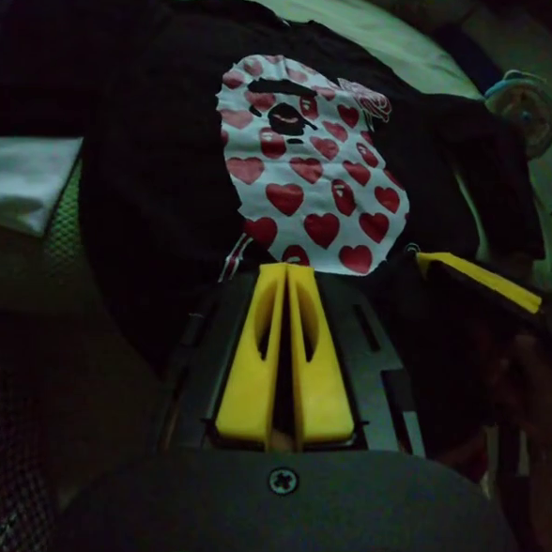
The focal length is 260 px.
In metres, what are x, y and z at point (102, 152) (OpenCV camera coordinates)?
(-0.230, -0.163, 0.284)

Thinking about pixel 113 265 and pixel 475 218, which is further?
pixel 475 218

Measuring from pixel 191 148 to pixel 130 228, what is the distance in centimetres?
13.9

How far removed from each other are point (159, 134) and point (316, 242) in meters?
0.270

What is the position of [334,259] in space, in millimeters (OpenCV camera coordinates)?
(83, -24, 365)

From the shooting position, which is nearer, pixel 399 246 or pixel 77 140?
pixel 77 140

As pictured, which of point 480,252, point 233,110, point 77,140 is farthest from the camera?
point 480,252

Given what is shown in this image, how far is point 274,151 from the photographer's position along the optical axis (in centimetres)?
37.5

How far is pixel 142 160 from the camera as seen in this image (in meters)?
0.302

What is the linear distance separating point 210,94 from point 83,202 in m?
0.257

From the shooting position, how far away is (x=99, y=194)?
275 millimetres

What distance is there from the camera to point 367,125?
0.484 m

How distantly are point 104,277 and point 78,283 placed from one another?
0.042 m

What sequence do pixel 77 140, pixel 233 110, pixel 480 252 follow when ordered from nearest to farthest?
pixel 77 140
pixel 233 110
pixel 480 252

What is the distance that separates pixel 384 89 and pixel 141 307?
0.721 meters

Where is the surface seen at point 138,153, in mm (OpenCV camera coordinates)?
(-183, -162, 302)

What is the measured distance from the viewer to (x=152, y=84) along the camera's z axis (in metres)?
0.322

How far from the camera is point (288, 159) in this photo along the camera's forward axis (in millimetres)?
379

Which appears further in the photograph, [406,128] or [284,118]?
[406,128]

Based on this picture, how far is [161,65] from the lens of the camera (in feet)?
1.089

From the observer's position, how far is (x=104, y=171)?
28.1 cm

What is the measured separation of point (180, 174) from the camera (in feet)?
1.049

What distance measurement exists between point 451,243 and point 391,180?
0.180m
